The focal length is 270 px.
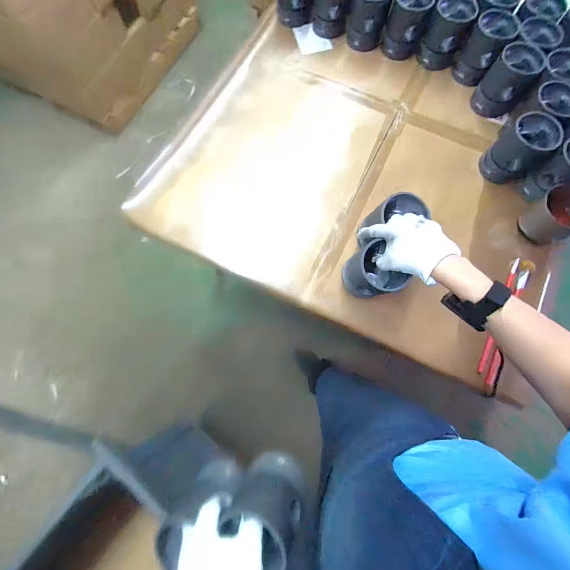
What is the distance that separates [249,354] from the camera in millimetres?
1524

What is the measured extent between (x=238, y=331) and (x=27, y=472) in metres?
1.19

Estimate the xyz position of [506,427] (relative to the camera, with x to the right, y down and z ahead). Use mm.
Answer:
(448, 287, 555)

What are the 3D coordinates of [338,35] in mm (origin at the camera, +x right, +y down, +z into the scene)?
(151, -706, 776)

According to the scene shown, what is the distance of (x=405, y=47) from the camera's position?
2.474ft

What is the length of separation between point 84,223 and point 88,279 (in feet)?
1.21

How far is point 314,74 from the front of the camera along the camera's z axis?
2.451 feet

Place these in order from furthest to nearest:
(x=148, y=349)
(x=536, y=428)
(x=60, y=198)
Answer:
(x=60, y=198) > (x=148, y=349) > (x=536, y=428)

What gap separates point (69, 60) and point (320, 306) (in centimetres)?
197.2

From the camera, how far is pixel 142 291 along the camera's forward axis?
5.064ft

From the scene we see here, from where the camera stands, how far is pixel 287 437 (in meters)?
1.42

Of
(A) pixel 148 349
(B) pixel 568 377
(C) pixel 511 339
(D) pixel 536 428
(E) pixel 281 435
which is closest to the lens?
(B) pixel 568 377

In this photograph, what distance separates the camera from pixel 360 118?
2.348 ft

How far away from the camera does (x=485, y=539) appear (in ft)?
0.54

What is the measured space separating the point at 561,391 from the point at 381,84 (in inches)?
31.12

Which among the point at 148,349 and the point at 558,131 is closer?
the point at 558,131

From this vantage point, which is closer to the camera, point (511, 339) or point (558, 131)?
point (511, 339)

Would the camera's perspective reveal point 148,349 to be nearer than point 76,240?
Yes

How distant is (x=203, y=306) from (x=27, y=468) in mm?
1126

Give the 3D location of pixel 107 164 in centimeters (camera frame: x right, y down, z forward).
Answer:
(-118.2, -80.6, 183.0)

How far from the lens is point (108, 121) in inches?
72.73

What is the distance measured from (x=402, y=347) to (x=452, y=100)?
0.63 metres

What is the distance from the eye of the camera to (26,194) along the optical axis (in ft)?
5.72
